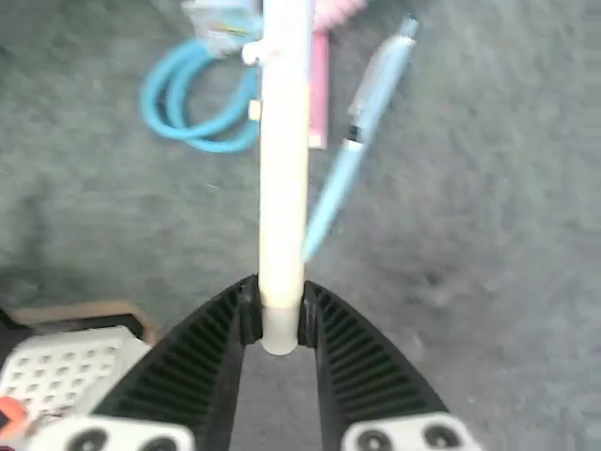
Could you tell me how far apart pixel (523, 223) and the blue pen at pixel (362, 141) really are? Roughly is fine.
0.12 m.
Checking: how far is the blue pen at pixel (362, 141) from my camera right now? Roughly is fine.
0.24 m.
Work out how much farther pixel (523, 223) lies from the camera than pixel (119, 392) does. Roughly is fine.
0.19 m.
Checking: how far is pixel (273, 109) from pixel (540, 95)? Roughly is fine.
0.22 m.
Pixel (540, 95) or pixel (194, 68), farther from camera?
Pixel (540, 95).
